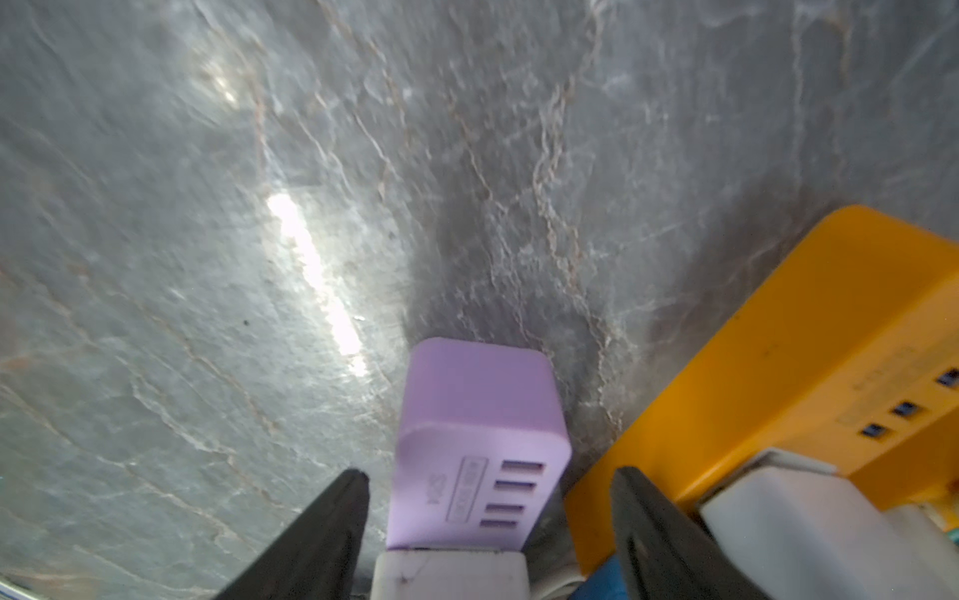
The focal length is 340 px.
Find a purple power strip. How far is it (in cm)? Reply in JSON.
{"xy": [484, 442], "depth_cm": 8.9}
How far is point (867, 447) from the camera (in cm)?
9.8
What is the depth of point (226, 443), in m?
0.130
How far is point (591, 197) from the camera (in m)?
0.088
